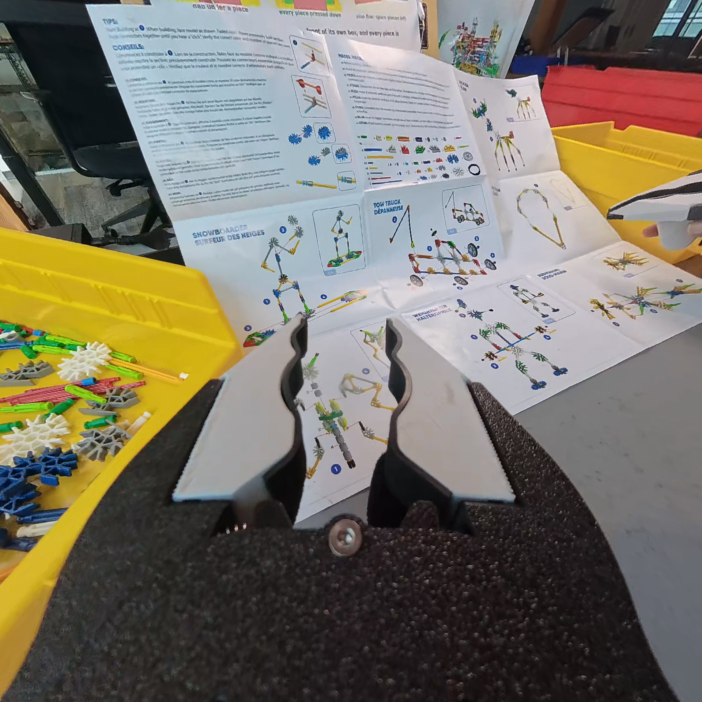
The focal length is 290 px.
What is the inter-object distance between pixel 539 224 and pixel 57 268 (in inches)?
20.79

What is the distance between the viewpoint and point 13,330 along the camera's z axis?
0.270 m

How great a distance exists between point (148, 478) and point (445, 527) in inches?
2.67

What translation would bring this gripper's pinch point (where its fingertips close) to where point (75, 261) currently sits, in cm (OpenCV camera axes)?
(-18.9, -4.7, 4.9)

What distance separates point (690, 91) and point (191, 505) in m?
0.839

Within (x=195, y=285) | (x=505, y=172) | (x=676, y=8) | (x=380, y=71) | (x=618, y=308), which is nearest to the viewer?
(x=195, y=285)

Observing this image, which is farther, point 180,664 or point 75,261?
point 75,261

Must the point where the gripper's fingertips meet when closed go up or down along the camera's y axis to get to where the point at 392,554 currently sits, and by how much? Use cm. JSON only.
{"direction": "down", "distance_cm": 4.9}

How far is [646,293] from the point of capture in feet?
1.143

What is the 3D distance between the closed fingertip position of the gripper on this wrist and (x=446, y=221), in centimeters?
28.4

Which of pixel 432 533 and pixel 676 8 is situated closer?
pixel 432 533

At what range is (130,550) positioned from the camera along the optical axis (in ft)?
0.176

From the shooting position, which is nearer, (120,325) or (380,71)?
(120,325)

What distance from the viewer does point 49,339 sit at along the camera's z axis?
0.264 m

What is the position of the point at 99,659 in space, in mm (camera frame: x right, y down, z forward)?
(-34, 41, 39)

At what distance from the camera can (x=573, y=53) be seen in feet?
9.351

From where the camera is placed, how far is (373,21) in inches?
11.81

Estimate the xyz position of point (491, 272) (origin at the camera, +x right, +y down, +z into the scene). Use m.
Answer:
(0.178, -0.099, 0.373)

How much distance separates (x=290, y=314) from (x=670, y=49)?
20.214ft

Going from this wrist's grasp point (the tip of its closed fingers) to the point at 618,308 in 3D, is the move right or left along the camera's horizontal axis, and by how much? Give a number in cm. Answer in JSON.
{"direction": "right", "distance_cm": 29.9}

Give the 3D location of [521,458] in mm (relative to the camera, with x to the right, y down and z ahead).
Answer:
(41, 26, 71)

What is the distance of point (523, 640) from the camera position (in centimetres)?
4.1

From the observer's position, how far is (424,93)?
1.125ft

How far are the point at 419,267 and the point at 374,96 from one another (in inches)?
7.17

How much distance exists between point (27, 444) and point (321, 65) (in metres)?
0.389

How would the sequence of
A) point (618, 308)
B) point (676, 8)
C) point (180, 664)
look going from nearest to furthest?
point (180, 664) → point (618, 308) → point (676, 8)

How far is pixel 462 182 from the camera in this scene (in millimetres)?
365
